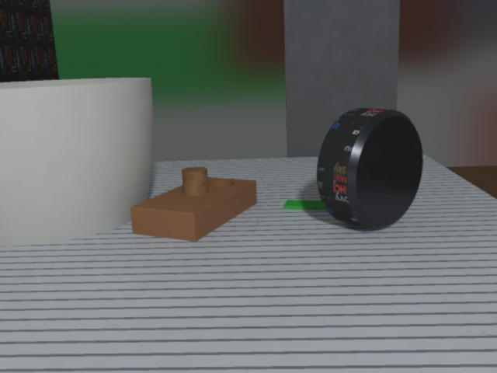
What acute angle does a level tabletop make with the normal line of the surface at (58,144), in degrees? 4
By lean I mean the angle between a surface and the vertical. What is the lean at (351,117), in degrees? 65
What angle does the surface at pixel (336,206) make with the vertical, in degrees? 29
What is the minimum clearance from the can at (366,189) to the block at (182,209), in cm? 7.4
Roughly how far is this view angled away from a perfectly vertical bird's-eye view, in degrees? 76
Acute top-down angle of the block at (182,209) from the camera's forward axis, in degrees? 25
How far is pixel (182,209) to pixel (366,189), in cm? 12.9
